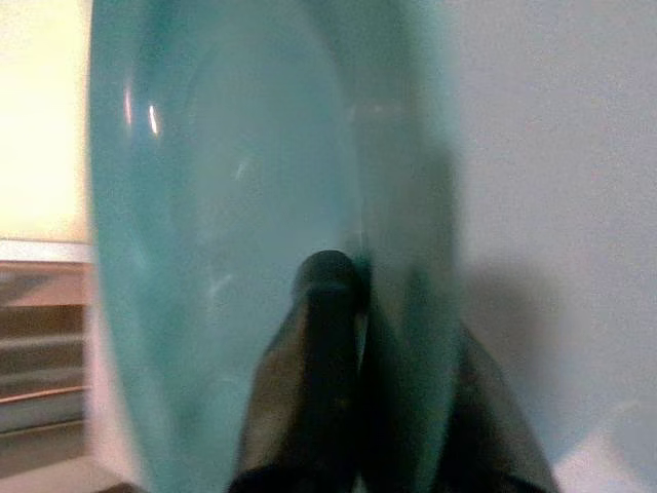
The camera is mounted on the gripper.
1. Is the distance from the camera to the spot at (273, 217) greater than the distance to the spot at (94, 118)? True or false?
False
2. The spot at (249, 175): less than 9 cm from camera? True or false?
False
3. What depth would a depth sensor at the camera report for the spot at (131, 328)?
About 18.3 cm
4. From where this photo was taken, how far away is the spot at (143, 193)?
About 18.5 cm
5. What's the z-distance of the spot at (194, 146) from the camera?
About 15.9 cm
